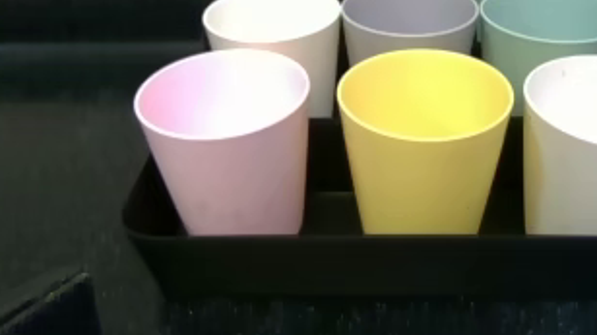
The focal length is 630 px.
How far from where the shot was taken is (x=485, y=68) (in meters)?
0.268

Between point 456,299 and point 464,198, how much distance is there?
55mm

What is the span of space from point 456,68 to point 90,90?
0.289 meters

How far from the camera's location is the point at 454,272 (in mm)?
269

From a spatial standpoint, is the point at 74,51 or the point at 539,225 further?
the point at 74,51

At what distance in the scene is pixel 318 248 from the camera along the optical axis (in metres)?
0.267

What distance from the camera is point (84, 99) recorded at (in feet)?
1.496

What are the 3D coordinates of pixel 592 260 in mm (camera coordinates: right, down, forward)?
(122, 39, 252)

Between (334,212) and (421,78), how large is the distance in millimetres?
91

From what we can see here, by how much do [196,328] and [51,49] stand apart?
13.00 inches

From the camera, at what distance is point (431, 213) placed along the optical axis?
0.841 ft

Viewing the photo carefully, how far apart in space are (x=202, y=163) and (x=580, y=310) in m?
0.175

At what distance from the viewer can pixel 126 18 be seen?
0.509m

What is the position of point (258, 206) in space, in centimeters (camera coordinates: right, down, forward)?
(-1.6, 1.6, 27.3)

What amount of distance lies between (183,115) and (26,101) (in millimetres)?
225

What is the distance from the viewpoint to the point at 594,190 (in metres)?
0.236

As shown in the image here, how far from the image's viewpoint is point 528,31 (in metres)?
0.348

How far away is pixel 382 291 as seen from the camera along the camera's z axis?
0.282 m

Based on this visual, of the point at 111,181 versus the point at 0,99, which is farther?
the point at 0,99

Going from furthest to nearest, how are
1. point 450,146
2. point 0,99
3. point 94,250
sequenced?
point 0,99
point 94,250
point 450,146

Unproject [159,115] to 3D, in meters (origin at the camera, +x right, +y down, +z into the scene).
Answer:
(-0.058, -0.023, 0.274)

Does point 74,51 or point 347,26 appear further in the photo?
point 74,51

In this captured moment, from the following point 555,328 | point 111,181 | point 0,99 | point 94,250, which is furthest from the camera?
point 0,99
